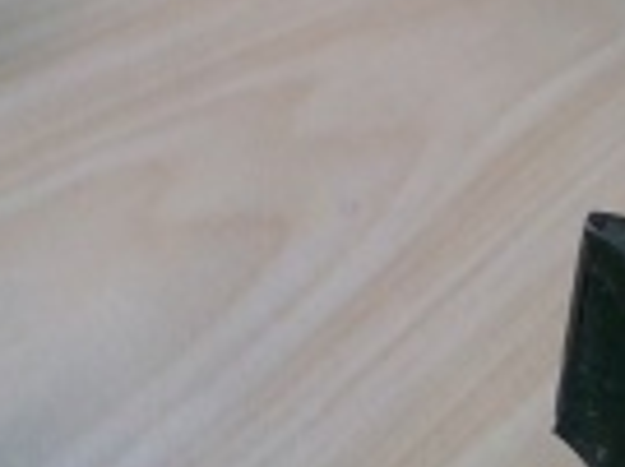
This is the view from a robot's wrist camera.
### Can you tell if the surface at <94, 446> is closer to the camera than the surface at <506, 145>? (Y/N)
Y

### How far into the scene is the surface at <219, 117>, counting from the camera? Use m. Round it. Just the number.
0.19

### What's the depth of the surface at <502, 261> in this frame? Use m. Round it. Just the number.
0.19

### The surface at <516, 247> or the surface at <280, 362>, which one's closer?
surface at <280, 362>

